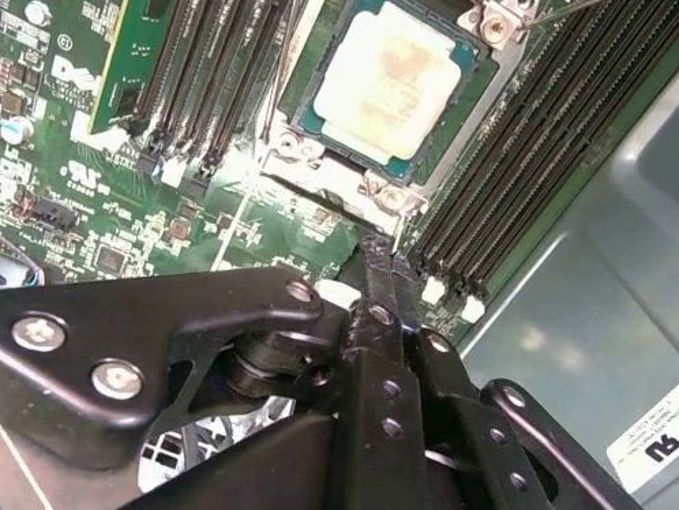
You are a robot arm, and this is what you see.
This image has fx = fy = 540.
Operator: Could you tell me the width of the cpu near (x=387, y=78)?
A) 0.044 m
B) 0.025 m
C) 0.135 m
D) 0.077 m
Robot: A
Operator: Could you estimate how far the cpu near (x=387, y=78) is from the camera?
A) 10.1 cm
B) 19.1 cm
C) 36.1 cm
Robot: B
